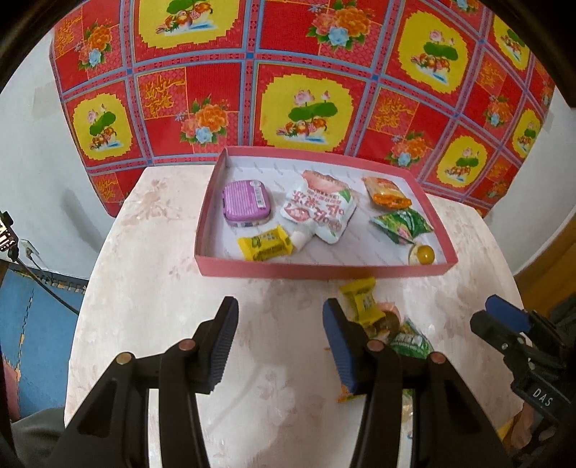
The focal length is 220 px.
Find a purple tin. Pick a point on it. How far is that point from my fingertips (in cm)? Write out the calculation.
Where the fingertips would meet: at (278, 302), depth ≈ 13.1 cm
Purple tin: at (246, 204), depth ≈ 21.9 cm
Forward = object depth - fingertip depth = 21.9 - 13.1 = 8.8 cm
Right of the fingertips ≈ -3.3 cm
Down from the fingertips ≈ -7.6 cm
Straight-line distance = √(forward² + right² + down²) = √(8.8² + (-3.3)² + (-7.6)²) = 12.1 cm
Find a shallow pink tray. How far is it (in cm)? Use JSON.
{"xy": [324, 270], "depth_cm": 18.1}
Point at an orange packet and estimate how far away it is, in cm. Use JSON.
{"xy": [386, 192], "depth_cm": 22.6}
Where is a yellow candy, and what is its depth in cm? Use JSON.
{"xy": [265, 244], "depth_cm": 19.3}
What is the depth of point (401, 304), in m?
0.192
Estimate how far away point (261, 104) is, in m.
0.225
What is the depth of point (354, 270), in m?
0.184
